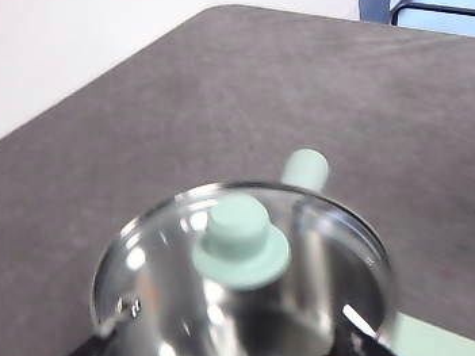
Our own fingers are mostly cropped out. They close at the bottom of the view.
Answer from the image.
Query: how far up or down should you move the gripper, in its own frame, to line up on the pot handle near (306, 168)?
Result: It's 6.3 centimetres down.
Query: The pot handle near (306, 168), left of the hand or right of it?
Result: Right, no doubt.
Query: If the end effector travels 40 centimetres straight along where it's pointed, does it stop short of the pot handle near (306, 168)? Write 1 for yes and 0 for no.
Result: 0
